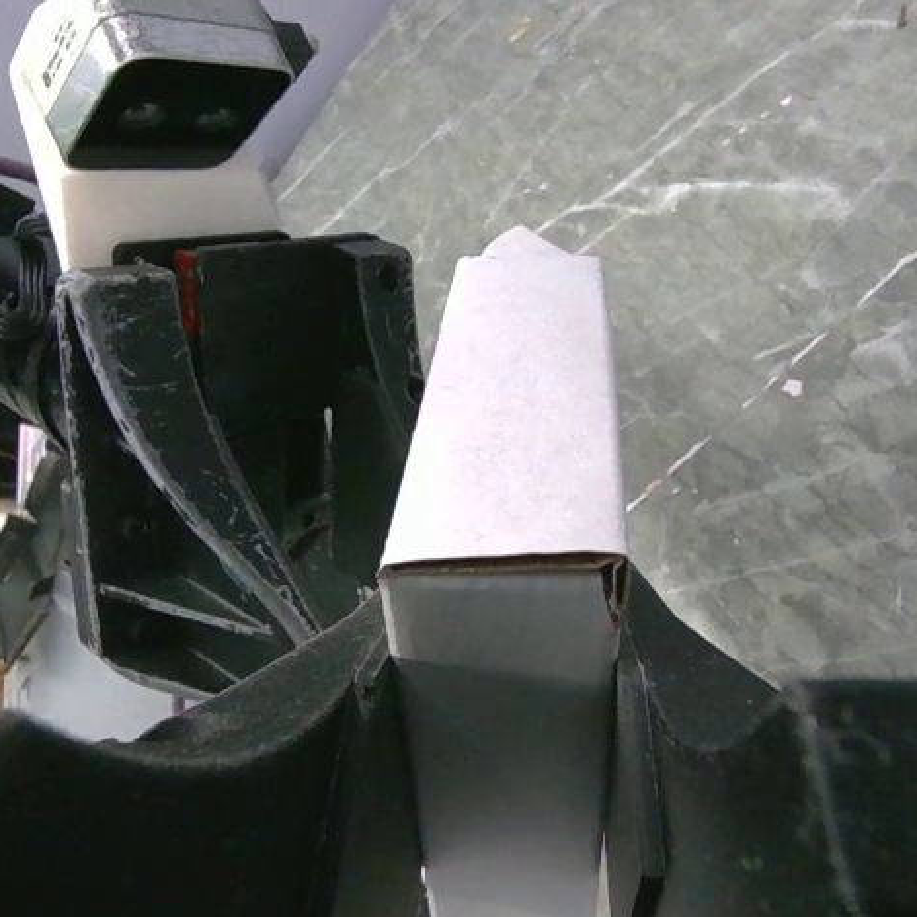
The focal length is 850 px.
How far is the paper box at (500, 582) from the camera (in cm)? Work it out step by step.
True size: about 2.6 cm
Edge pixels: (381, 577), (624, 588)
Size in pixels = sqrt((624 - 381)^2 + (588 - 577)^2) = 243 px
Distance from the camera = focal length * true size / size in pixels = 850 * 2.6 / 243 = 9.1 cm
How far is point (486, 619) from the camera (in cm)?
8.9
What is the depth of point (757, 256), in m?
0.340
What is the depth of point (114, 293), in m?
0.177
